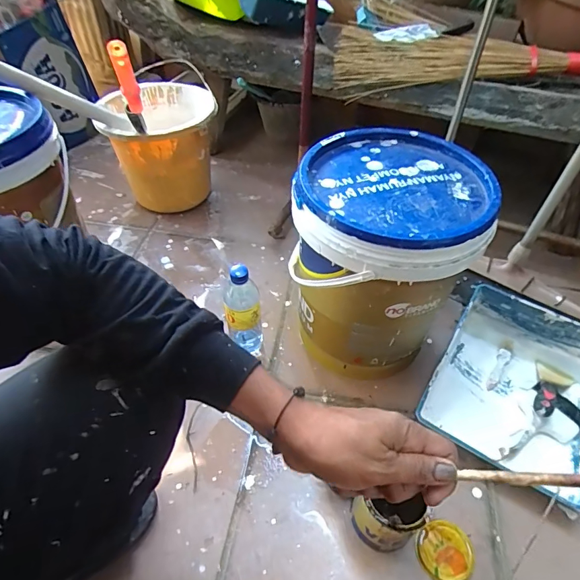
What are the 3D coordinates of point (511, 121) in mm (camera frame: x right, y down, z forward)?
(471, -359, 883)

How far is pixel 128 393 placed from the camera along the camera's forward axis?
356 millimetres

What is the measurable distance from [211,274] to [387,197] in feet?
1.756

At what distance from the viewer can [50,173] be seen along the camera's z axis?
2.588 ft

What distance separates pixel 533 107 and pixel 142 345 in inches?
37.30

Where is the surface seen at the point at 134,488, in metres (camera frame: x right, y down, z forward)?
(-0.137, 0.174, 0.363)

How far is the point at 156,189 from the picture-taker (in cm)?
107.7

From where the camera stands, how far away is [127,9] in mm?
1300

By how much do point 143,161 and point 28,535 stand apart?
84.5 centimetres

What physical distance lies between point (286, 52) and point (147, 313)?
3.256ft

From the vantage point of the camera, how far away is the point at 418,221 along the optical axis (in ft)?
1.899

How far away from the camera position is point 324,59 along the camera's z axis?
3.408 feet

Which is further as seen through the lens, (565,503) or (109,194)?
(109,194)

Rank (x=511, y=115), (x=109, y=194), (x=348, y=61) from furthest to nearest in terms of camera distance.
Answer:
(x=109, y=194)
(x=348, y=61)
(x=511, y=115)

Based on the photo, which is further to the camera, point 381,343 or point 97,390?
point 381,343

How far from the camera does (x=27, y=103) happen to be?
812mm

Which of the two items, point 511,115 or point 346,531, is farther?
point 511,115

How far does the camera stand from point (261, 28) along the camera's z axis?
1.180 metres

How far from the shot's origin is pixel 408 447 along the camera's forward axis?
12.76 inches

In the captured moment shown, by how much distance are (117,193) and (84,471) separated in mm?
1031

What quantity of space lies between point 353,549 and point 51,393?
1.641 ft

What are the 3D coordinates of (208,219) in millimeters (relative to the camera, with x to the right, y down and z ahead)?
(-225, -195, 1149)

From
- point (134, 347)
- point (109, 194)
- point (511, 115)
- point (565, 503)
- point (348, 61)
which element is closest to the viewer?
point (134, 347)
